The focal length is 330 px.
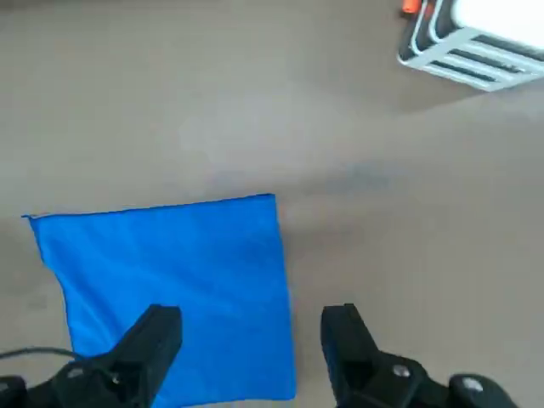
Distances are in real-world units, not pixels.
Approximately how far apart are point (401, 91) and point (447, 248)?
263mm

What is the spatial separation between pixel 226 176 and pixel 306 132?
141 millimetres

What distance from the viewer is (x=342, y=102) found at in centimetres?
49.9

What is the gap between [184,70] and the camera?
0.49 metres

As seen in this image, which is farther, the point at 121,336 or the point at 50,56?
the point at 121,336

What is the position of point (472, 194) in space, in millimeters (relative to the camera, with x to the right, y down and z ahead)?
(316, -21, 522)

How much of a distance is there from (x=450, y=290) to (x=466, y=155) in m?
0.22

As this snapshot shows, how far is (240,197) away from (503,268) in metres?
0.45

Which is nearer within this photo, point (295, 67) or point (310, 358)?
point (295, 67)

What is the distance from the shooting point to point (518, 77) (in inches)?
17.26

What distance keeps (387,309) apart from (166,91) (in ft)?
1.63

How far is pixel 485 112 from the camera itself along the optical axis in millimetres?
503

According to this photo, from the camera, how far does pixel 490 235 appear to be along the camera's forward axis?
53.2 cm

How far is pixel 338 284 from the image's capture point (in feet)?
1.77

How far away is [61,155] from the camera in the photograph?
504mm

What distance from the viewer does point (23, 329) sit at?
546 mm

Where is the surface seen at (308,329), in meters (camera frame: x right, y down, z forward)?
(0.058, 0.205, 0.551)

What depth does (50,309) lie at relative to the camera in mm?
541

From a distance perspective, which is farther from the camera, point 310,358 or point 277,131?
point 310,358

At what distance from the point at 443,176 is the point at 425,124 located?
0.285 ft

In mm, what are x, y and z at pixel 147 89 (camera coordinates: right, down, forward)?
(-191, -177, 491)
